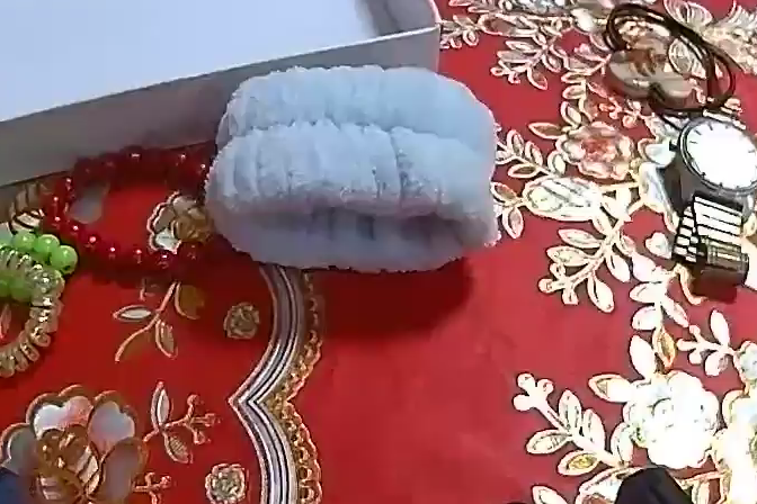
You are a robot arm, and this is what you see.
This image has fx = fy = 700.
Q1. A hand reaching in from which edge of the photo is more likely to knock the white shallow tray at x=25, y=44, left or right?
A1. Left.

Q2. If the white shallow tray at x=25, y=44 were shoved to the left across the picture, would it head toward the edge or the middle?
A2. The edge.

